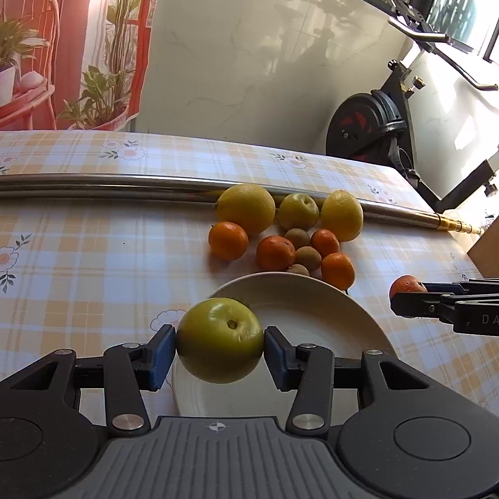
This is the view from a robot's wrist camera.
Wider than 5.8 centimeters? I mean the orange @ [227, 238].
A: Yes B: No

B: No

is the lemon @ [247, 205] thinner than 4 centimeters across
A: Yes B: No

B: No

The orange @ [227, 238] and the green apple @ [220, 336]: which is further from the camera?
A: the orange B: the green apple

A: the orange

